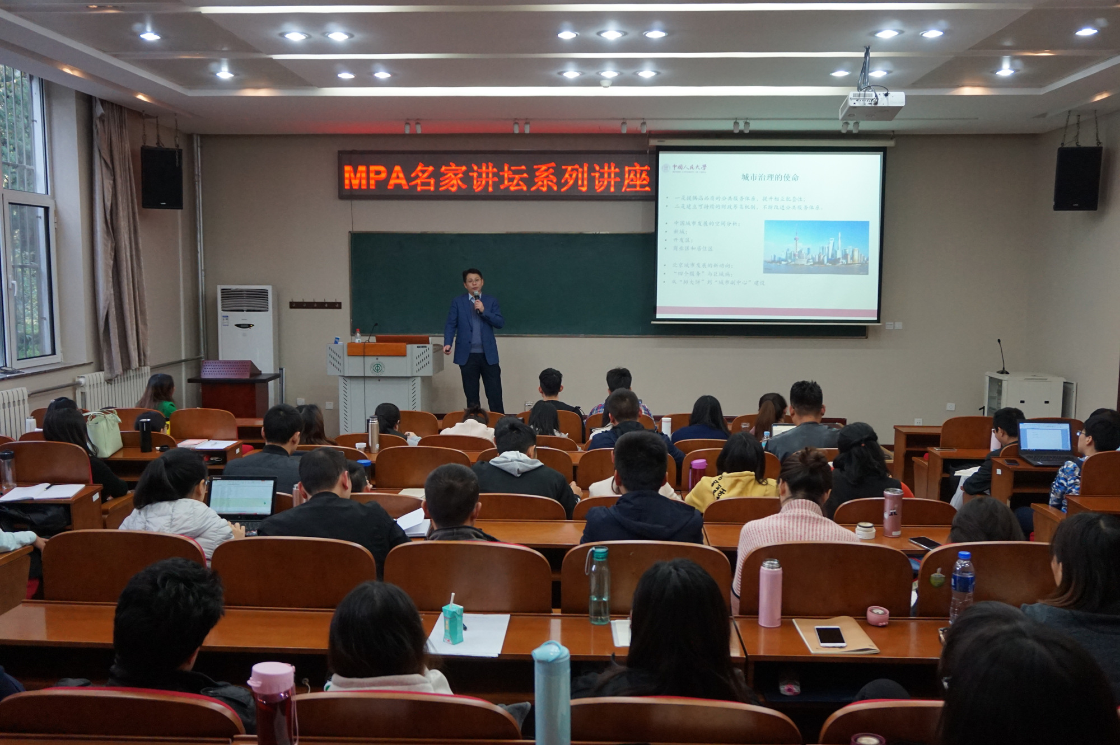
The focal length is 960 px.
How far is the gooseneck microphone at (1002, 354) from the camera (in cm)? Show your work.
Opposite edges: (997, 338), (1005, 374)
Real size parallel to the image plane ≈ 38.3 cm
Apparent size = √((1005 − 997)² + (374 − 338)²) = 37 px
Distance = focal length × real size / apparent size = 960 × 38.3 / 37 = 993.7 cm
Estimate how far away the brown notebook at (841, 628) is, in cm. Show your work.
Opposite edges: (792, 621), (879, 651)
Real size parallel to the image plane ≈ 25.6 cm
Apparent size = √((879 − 792)² + (651 − 621)²) = 92 px
Distance = focal length × real size / apparent size = 960 × 25.6 / 92 = 267.1 cm
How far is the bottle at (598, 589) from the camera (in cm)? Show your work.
Opposite edges: (596, 546), (602, 624)
Real size parallel to the image plane ≈ 22.7 cm
Apparent size = √((602 − 596)² + (624 − 546)²) = 78 px
Distance = focal length × real size / apparent size = 960 × 22.7 / 78 = 279.4 cm
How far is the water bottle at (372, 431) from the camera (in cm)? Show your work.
Opposite edges: (372, 415), (374, 453)
Real size parallel to the image plane ≈ 23.8 cm
Apparent size = √((374 − 372)² + (453 − 415)²) = 38 px
Distance = focal length × real size / apparent size = 960 × 23.8 / 38 = 601.3 cm
